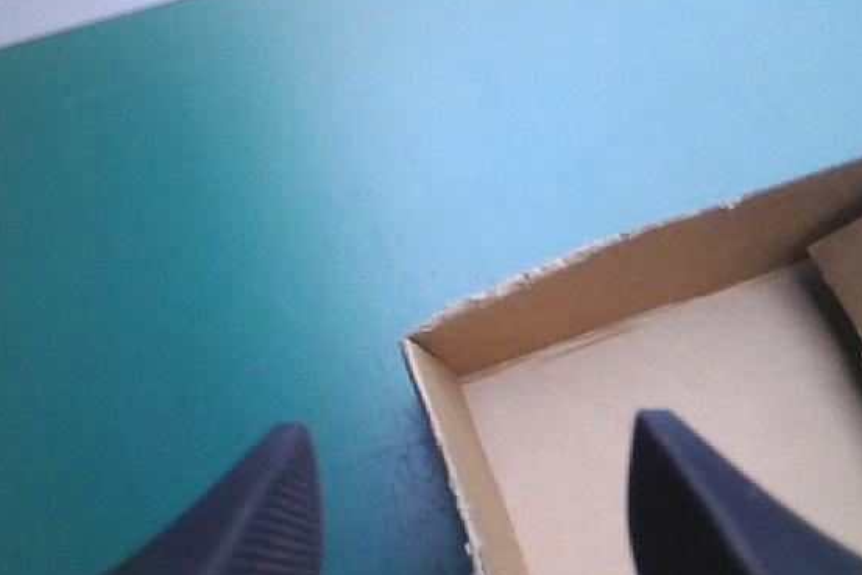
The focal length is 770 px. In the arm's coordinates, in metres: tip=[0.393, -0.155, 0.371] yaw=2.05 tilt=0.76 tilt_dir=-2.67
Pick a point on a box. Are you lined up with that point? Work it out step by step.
Box: pixel (703, 315)
Where the gripper would land if lowered vertically: (470, 546)
Offset right in the picture: about 0.133 m
Offset up in the picture: about 0.122 m
Picture right, in the arm's axes = (cos(yaw), sin(yaw)) = (cos(2.05), sin(2.05)) = (-0.461, 0.887)
Picture up, in the arm's axes = (-sin(yaw), cos(yaw)) = (-0.887, -0.461)
Move = offset right * picture right + offset up * picture up = 0.133 * (-0.461, 0.887) + 0.122 * (-0.887, -0.461) = (-0.170, 0.062) m
Goal = tip + move = (0.393, -0.155) + (-0.170, 0.062) = (0.223, -0.093) m
Length of the move = sqrt((-0.170)^2 + 0.062^2) = 0.181 m
Lined up (within 0.02 m)? 0.181 >= 0.02, so no
